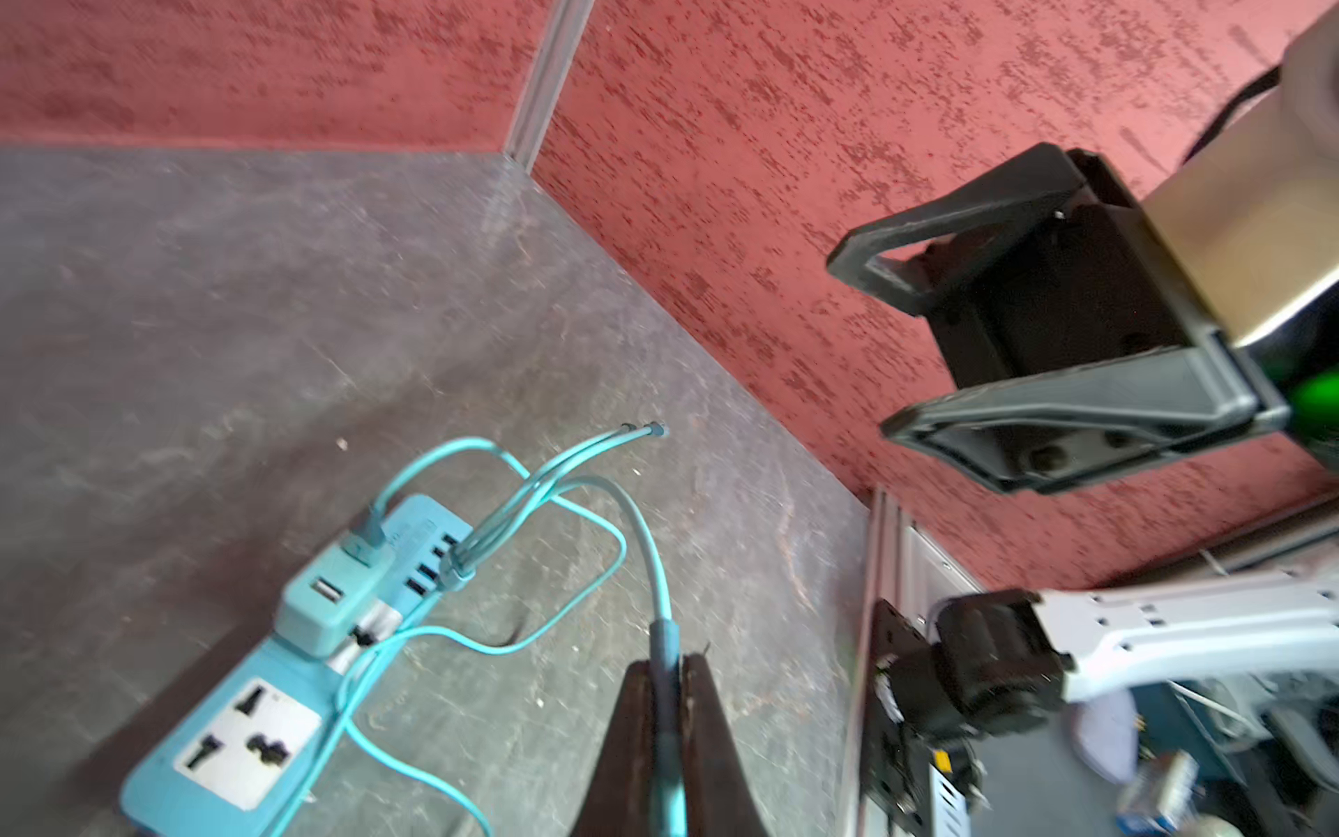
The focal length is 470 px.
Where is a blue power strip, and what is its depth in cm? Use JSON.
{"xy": [169, 803], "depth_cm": 17.0}
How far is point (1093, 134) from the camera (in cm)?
47.5
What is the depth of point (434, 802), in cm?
23.3
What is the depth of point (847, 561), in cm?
55.4
